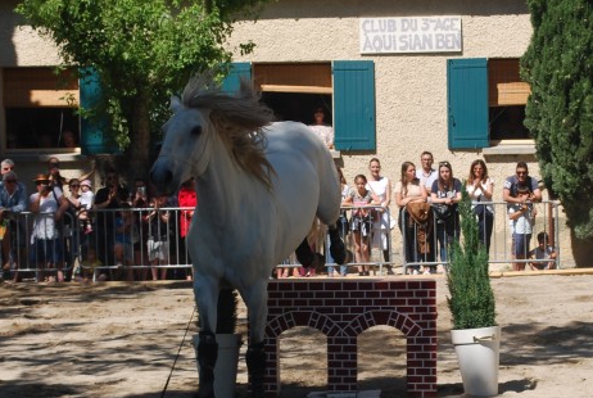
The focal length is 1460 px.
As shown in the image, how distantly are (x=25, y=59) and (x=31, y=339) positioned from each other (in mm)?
10407

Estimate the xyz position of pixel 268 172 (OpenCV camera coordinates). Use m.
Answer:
(-0.20, -0.19, 10.44)

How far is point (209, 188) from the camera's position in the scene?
9.75m

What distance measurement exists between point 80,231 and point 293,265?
320 cm

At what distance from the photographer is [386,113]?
23.9m

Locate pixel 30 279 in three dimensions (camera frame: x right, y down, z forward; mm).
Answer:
(-3706, 1118, 20464)

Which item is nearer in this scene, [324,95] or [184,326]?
[184,326]

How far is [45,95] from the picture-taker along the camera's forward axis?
2439 cm

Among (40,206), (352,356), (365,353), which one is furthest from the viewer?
(40,206)

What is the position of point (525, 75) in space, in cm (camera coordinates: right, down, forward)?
(344, -186, 2193)

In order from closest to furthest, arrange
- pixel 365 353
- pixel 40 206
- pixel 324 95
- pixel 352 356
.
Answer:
pixel 352 356 → pixel 365 353 → pixel 40 206 → pixel 324 95

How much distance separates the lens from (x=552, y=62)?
69.7ft

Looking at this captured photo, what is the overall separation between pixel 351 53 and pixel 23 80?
5452mm

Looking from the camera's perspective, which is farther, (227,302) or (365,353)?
(365,353)

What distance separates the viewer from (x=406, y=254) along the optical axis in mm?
19934

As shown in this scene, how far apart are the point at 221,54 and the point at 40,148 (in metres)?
4.54

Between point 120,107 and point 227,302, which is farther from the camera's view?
point 120,107

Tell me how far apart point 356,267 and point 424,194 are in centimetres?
139

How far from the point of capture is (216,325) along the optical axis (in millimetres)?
10346

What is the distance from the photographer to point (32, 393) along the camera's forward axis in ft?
37.0

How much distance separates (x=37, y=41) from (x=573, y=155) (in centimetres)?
902

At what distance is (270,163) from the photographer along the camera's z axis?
10820mm

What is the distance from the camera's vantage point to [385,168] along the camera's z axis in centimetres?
2397
